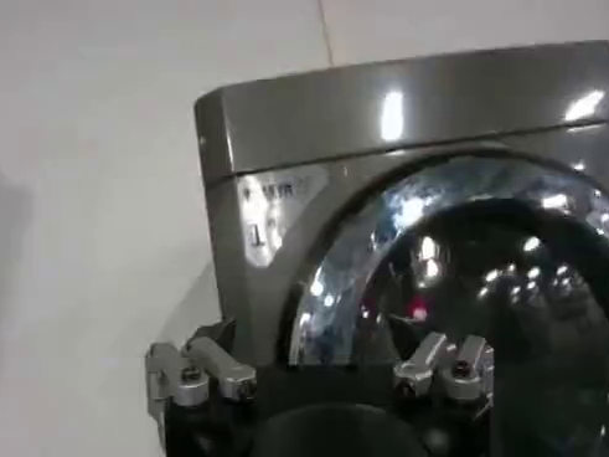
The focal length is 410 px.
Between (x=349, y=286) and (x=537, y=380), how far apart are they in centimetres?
30.8

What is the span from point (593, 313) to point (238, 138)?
55.1 centimetres

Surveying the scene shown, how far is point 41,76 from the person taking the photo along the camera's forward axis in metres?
1.203

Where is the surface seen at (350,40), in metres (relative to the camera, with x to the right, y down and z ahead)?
(0.150, -0.616, 1.348)

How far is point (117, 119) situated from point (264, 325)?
95.4cm

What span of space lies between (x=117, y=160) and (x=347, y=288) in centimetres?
92.5

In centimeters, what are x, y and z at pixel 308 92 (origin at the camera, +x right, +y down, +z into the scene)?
(0.5, -19.1, 58.0)

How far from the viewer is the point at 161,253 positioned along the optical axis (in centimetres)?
112.5

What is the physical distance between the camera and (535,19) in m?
1.468

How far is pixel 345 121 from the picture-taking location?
0.572 metres

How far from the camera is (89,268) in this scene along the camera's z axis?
3.599 ft

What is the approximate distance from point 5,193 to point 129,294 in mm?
456

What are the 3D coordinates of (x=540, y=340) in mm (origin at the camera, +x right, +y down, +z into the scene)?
(331, 158, 576)

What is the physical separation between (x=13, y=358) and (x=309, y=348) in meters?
0.936

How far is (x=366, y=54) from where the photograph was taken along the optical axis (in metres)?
1.346

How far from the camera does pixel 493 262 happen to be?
1.888ft

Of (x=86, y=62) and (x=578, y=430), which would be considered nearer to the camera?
(x=578, y=430)

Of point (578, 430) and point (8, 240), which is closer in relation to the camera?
point (578, 430)

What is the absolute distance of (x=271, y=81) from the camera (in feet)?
1.898

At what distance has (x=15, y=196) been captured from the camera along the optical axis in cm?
112.0

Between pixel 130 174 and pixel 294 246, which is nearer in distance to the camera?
pixel 294 246
